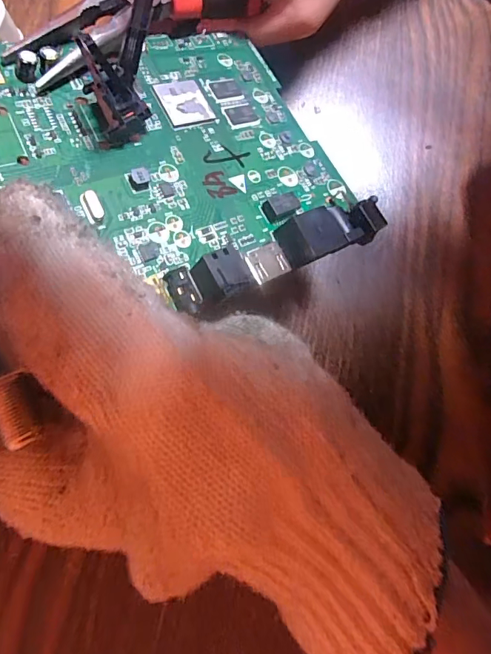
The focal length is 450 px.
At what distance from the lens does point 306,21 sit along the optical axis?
0.559ft

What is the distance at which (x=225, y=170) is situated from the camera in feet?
0.499

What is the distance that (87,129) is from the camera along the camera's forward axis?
0.428ft

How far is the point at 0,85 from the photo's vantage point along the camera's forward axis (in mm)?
120

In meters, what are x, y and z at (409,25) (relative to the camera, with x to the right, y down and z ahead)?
(0.093, -0.172, 0.230)

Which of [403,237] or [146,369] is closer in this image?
[146,369]

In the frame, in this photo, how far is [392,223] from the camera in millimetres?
226

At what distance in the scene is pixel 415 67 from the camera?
228mm

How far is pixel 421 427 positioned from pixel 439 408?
0.042 ft

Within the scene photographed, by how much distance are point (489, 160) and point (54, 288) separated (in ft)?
0.760

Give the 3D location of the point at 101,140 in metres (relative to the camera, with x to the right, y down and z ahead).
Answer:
(-0.047, -0.062, 0.132)

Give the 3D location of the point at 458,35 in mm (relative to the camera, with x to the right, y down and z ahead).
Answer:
(120, -166, 232)

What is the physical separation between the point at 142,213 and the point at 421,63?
7.66 inches

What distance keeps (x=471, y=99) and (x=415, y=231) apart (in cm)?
8.3

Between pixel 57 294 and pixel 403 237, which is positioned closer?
pixel 57 294

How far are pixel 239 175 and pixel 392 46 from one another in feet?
0.493

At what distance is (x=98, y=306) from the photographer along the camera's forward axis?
0.301 ft

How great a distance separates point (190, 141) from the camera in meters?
0.149

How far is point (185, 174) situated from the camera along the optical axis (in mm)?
144
